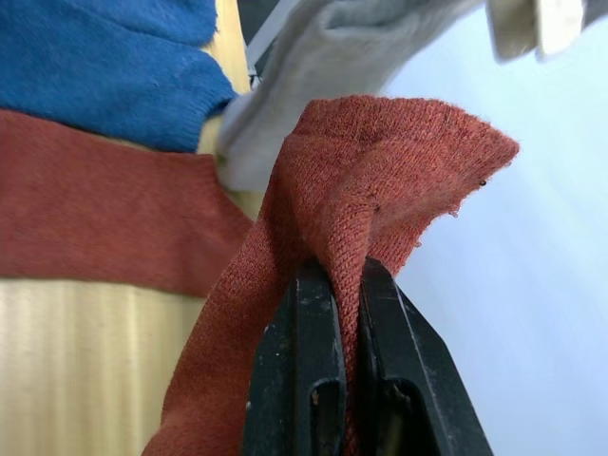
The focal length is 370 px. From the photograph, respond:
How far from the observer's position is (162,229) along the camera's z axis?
0.778 ft

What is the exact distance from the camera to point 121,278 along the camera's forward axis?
0.685ft

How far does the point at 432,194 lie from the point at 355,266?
0.029 m

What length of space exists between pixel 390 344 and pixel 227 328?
0.060 m

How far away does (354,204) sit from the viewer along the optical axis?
79 millimetres

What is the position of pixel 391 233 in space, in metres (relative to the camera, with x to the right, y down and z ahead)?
(0.023, 0.002, 0.096)

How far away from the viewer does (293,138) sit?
118 mm

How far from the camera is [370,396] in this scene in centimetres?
6.1

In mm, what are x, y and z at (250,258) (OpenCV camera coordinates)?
(-16, 10, 111)

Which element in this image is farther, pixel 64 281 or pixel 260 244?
pixel 64 281

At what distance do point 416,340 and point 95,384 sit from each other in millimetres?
188

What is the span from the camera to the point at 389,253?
9.7 centimetres

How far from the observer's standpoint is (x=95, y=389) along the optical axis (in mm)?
188

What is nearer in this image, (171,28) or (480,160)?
(480,160)

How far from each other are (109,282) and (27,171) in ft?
0.238

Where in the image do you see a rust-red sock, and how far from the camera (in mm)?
[380, 181], 81 mm

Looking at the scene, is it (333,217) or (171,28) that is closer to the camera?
(333,217)

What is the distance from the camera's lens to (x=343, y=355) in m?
0.062
